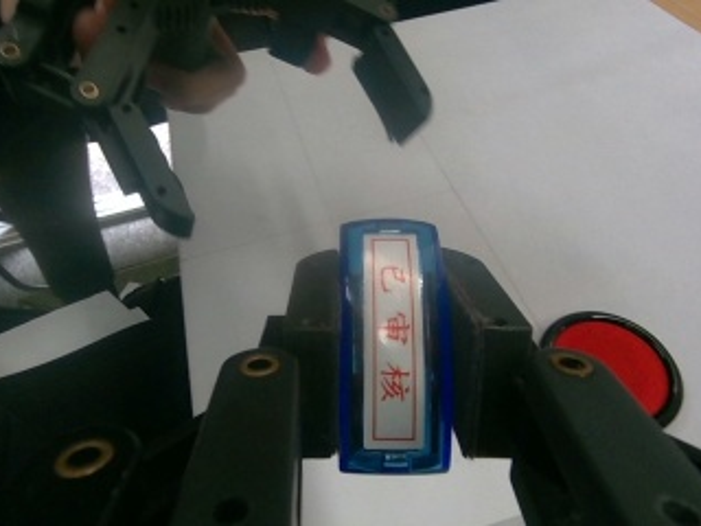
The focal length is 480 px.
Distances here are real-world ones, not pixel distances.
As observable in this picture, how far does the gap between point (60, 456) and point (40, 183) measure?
0.41 m

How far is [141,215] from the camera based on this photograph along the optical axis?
52.54 inches

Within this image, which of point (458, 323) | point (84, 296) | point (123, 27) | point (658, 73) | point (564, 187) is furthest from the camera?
point (84, 296)

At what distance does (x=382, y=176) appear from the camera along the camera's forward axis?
36.0 cm

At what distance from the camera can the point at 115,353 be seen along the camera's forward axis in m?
0.31

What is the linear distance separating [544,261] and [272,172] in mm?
208

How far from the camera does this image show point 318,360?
0.08 meters

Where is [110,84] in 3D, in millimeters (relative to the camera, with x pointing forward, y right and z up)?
(145, -74, 55)

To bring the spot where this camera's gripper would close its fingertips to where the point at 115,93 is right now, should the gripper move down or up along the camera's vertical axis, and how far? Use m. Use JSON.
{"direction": "up", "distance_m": 0.059}

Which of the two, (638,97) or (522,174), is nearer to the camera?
(522,174)

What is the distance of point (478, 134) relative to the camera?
381 millimetres

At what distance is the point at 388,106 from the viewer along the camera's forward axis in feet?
0.62

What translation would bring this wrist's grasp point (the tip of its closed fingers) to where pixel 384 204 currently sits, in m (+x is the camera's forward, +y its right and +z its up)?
(0.230, 0.017, 0.048)

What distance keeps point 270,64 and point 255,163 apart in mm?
142

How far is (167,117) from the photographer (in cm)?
42.3

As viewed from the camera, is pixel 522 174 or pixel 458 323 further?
pixel 522 174

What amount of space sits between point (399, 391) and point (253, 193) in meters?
0.29

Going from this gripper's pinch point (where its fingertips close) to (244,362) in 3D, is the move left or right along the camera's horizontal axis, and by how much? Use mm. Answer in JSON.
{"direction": "left", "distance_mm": 23}

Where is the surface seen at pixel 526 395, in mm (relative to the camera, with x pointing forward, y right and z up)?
(72, 26, -20)

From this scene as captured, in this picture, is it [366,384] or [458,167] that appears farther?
[458,167]

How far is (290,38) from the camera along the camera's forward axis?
195mm

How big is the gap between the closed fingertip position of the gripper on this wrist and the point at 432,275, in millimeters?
24

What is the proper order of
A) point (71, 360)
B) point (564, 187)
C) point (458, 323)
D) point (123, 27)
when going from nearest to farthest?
point (458, 323) < point (123, 27) < point (71, 360) < point (564, 187)

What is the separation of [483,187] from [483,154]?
36 millimetres

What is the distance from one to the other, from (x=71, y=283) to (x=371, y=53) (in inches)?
17.22

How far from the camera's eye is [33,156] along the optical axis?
0.37m

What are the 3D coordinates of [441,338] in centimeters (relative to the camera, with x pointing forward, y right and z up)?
(8.6, 1.6, -1.4)
